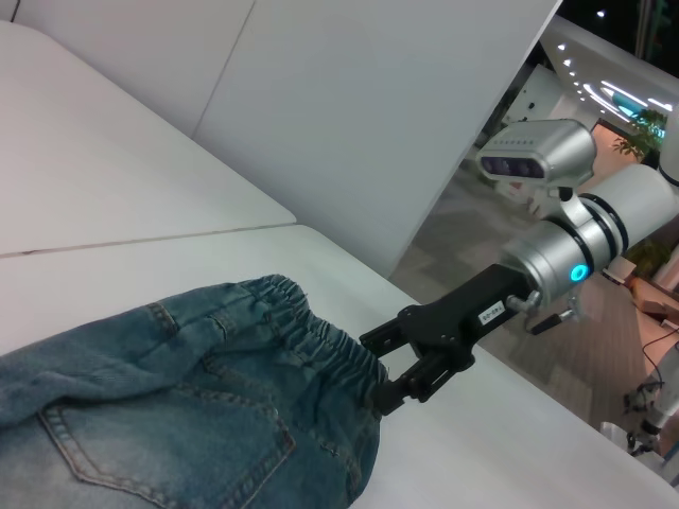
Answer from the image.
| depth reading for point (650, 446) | 191 cm |
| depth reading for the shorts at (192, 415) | 38 cm |
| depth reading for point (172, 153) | 88 cm |
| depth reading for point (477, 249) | 425 cm |
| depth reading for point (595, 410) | 274 cm |
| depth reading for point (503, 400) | 71 cm |
